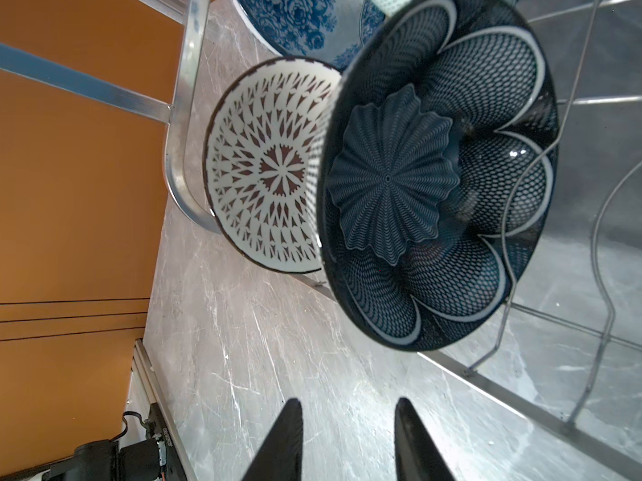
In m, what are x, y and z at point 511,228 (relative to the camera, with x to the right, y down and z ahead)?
(0.089, -0.005, 0.131)

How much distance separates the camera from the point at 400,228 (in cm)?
14.7

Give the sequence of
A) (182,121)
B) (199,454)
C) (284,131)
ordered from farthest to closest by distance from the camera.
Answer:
(199,454) → (182,121) → (284,131)

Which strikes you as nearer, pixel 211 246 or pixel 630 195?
pixel 630 195

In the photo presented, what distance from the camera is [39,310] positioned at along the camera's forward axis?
2.199 feet

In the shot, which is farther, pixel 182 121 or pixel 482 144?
pixel 182 121

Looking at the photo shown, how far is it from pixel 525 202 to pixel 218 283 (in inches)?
16.66

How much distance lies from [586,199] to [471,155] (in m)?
0.069

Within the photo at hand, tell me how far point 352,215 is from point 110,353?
86.0cm

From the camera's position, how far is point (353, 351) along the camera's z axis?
256mm

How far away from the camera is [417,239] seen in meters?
0.147

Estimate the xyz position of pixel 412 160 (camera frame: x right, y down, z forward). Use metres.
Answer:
(0.045, -0.036, 0.143)

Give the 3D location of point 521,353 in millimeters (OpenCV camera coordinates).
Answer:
(115, 61, 160)

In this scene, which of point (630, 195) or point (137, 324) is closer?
point (630, 195)

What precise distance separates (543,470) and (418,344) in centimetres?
11.9

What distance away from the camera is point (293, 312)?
12.74 inches

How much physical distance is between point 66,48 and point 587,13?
0.778 metres

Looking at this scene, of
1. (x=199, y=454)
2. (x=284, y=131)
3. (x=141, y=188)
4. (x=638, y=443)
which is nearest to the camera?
(x=638, y=443)

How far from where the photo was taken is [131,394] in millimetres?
794

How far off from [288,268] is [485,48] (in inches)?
5.46

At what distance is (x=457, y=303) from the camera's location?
5.00 inches

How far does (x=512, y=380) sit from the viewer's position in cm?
16.3

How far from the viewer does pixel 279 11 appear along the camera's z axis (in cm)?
22.4
